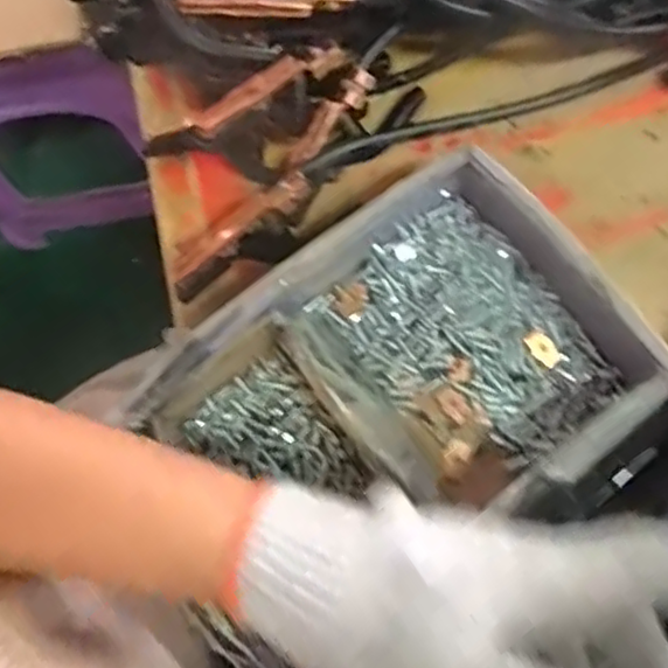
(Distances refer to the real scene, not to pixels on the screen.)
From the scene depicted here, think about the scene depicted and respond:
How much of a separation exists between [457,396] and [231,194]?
0.184 metres

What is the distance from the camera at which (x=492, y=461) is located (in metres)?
0.434

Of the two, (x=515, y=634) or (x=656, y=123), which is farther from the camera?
(x=656, y=123)

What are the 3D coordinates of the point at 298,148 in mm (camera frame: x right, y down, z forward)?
(-21, -111, 442)

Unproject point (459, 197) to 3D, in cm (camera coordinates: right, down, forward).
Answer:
(7.6, -8.2, 44.6)

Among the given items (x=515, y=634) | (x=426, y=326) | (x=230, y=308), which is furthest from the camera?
(x=426, y=326)

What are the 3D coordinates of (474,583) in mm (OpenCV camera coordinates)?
(44, 76, 242)

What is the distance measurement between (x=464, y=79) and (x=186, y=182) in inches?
7.52

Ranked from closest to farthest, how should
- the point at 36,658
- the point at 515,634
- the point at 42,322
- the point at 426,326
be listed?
1. the point at 515,634
2. the point at 36,658
3. the point at 426,326
4. the point at 42,322

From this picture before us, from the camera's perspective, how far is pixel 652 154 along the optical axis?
46.5cm

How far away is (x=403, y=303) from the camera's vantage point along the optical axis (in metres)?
0.440

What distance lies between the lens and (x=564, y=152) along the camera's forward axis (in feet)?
1.528

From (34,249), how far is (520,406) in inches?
43.12

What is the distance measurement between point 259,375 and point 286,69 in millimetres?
173

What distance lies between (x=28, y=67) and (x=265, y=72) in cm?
51.6

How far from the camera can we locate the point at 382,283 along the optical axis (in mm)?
443

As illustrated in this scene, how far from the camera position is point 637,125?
468 millimetres

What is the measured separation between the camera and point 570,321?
0.434 metres

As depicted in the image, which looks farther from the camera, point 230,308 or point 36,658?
point 230,308

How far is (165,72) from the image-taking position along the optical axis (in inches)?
19.06

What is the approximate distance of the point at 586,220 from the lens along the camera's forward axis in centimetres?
46.1

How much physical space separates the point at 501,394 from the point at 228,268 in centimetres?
17.3

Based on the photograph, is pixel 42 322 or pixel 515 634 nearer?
pixel 515 634
